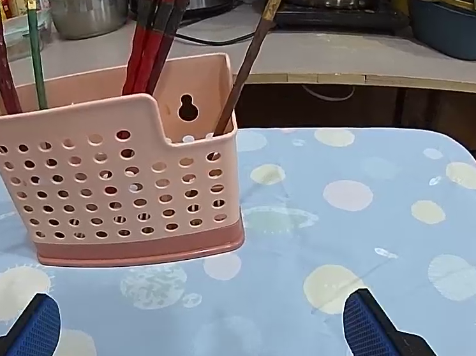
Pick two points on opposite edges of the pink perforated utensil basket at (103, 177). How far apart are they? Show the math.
Actual size ≈ 15.9 cm
Edges: (100, 69), (128, 264)
Apparent size = sqrt((128 - 100)^2 + (264 - 69)^2) = 197 px
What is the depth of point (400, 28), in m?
0.66
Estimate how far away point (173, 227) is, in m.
0.31
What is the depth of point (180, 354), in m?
0.25
